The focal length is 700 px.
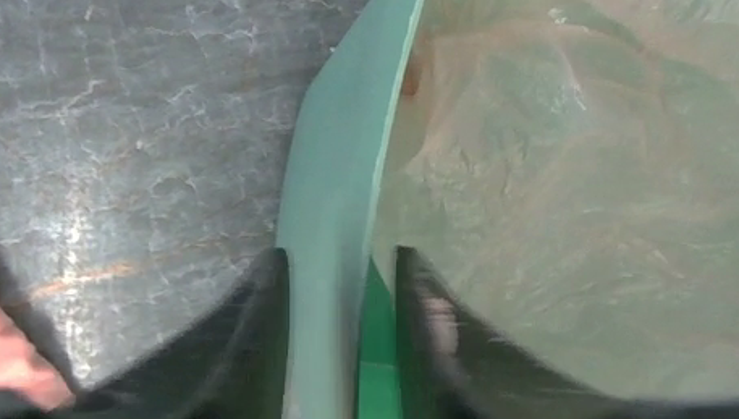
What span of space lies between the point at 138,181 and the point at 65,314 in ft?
0.25

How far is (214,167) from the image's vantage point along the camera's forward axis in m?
0.37

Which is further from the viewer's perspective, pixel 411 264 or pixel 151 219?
pixel 151 219

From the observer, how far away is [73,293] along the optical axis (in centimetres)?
35.6

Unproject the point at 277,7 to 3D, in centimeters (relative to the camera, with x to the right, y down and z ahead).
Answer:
(-5.0, -11.0, 37.4)

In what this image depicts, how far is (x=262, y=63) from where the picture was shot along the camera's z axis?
1.226 feet

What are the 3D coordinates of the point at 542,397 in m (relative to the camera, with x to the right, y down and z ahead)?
(0.018, 0.020, 0.075)

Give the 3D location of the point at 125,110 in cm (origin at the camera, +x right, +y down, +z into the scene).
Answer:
(-12.7, -5.1, 35.8)

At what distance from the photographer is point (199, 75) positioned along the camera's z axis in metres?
0.37

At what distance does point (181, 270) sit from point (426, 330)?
28.8 centimetres

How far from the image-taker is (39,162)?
0.35 meters

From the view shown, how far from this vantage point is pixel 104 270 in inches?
14.14

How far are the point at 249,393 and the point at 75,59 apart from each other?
0.983 feet

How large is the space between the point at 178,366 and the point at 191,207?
29.1 cm

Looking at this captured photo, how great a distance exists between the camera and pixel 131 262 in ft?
1.19

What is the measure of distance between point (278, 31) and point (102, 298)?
16.9 centimetres

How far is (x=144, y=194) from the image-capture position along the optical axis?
14.26 inches

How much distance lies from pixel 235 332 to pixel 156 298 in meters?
0.28

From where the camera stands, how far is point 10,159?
0.35 meters
